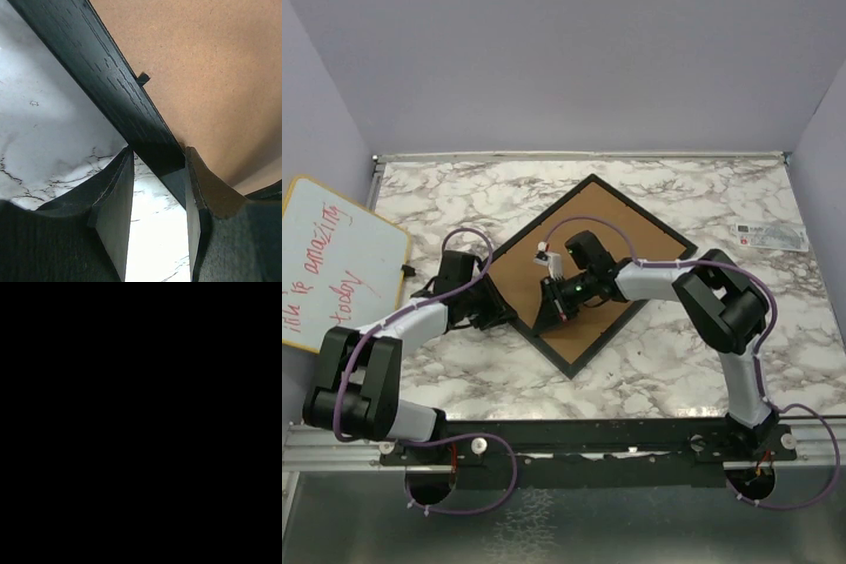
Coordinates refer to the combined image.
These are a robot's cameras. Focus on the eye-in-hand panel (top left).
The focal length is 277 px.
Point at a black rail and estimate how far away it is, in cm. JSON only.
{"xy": [85, 51], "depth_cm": 9.4}
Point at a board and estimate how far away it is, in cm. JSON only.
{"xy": [239, 51], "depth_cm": 14.2}
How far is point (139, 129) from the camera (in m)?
0.124
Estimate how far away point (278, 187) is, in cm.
16.5
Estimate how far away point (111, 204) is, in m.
0.082
